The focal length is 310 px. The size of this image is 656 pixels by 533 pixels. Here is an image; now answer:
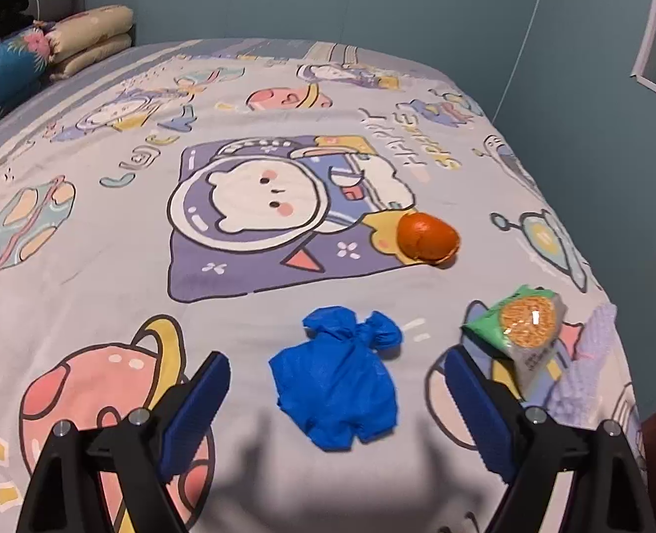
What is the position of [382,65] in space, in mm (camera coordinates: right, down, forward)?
(186, -715, 895)

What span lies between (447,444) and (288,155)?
13.46 inches

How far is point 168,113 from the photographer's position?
420mm

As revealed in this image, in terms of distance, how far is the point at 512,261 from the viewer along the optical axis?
0.936ft

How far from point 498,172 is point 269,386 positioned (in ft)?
1.523

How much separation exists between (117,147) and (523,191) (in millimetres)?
626

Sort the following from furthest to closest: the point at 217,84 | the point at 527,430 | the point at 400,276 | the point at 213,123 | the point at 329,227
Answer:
the point at 217,84 > the point at 213,123 > the point at 329,227 > the point at 400,276 > the point at 527,430

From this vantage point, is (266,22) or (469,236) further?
(266,22)

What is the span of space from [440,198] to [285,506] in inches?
13.31

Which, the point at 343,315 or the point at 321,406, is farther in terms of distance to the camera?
the point at 343,315

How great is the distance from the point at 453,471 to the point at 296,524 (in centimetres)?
10.0

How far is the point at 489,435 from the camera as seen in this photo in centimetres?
7.0

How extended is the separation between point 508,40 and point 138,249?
1.679 m

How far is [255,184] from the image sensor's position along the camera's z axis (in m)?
0.312

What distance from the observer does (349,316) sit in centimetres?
19.2

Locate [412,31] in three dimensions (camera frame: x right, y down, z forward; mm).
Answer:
(389, -1111, 1078)

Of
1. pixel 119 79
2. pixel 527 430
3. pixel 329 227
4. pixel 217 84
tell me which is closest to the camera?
pixel 527 430

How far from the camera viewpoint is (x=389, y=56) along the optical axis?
3.645ft

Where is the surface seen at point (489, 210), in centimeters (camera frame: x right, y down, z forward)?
(20.3, -7.2, 34.1)

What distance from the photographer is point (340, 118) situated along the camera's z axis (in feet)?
1.493

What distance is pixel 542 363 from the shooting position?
183mm

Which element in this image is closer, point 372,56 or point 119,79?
point 119,79

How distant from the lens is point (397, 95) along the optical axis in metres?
0.596
